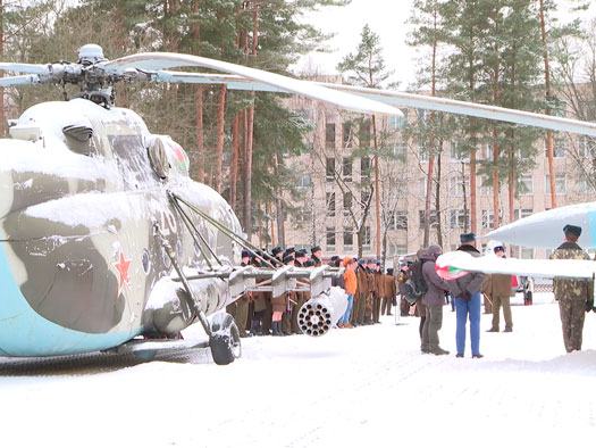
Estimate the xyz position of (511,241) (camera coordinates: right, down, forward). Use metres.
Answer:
(4.14, 0.34, 15.98)

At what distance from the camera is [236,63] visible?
27.9 m

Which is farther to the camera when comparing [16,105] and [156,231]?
[16,105]

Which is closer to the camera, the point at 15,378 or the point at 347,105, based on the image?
the point at 347,105

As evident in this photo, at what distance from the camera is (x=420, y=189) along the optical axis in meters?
65.7

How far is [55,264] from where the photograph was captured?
27.8 ft

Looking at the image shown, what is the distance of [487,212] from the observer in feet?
204

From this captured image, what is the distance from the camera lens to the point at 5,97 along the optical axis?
2893 cm

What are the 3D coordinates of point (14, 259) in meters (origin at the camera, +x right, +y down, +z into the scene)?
(-2.91, 0.37, 8.25)

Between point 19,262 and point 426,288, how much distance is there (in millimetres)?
6503

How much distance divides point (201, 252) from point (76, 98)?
290 cm

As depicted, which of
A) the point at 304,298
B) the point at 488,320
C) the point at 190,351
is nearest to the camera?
the point at 190,351

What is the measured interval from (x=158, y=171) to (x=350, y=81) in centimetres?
3614

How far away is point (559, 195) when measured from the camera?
61.6 m

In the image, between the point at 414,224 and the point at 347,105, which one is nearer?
the point at 347,105

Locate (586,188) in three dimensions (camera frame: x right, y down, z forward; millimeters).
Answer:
(18833, -2337, 53985)

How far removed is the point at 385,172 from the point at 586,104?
20677 millimetres

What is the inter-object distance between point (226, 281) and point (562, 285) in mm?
4792

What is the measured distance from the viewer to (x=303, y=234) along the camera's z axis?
65933 millimetres

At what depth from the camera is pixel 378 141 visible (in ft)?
148

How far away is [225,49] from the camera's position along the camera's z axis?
2902cm

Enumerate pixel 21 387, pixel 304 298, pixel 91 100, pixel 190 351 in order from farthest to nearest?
pixel 304 298
pixel 190 351
pixel 91 100
pixel 21 387

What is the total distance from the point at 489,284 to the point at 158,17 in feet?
49.8
